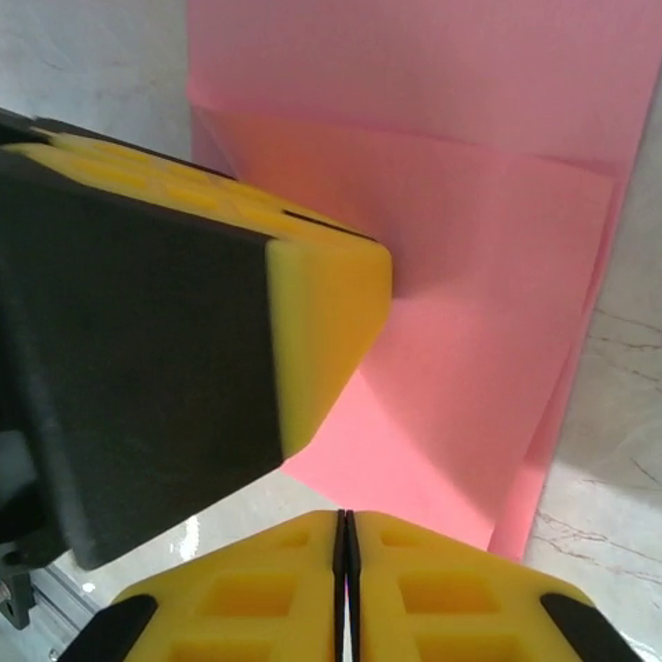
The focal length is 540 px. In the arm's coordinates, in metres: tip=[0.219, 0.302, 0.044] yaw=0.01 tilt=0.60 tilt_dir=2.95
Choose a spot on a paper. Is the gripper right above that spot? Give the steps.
Paper: pixel (482, 386)
Spot straight below the gripper: (430, 447)
Gap right in the image ≈ 0.010 m
Gap up in the image ≈ 0.018 m
Image right, in the arm's axes = (cos(yaw), sin(yaw)) = (cos(0.01), sin(0.01)) = (1.000, 0.010)
Image up, in the arm's axes = (-sin(yaw), cos(yaw)) = (-0.010, 1.000)
Move = gap right × image right + gap up × image up = 0.010 × (1.000, 0.010) + 0.018 × (-0.010, 1.000) = (0.010, 0.018) m
Goal = tip + move = (0.219, 0.302) + (0.010, 0.018) = (0.229, 0.320) m
Distance to move = √(0.010² + 0.018²) = 0.021 m
Lined up (within 0.02 m)? 0.021 ≥ 0.02, so no
